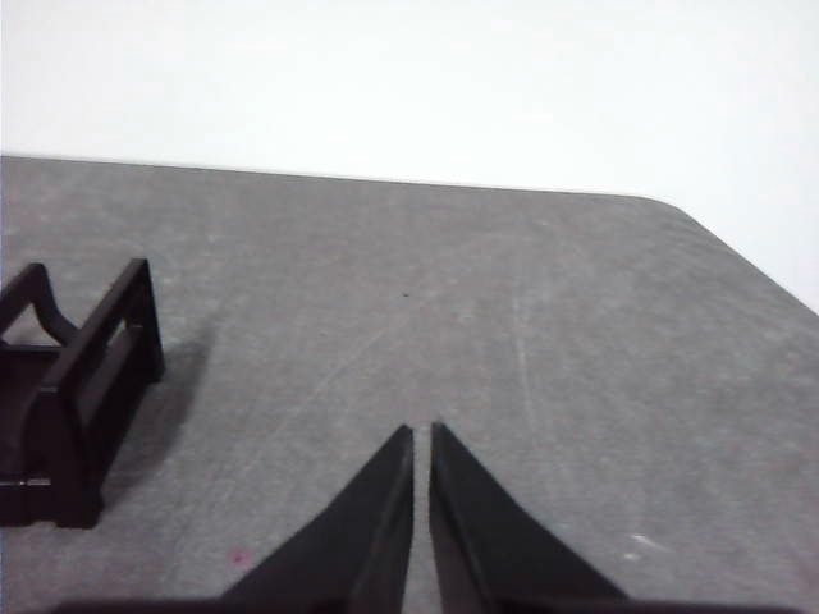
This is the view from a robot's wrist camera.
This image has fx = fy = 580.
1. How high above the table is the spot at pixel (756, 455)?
0 mm.
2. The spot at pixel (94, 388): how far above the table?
44 mm.
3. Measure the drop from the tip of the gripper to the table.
146 mm.
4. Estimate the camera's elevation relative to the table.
233 mm.
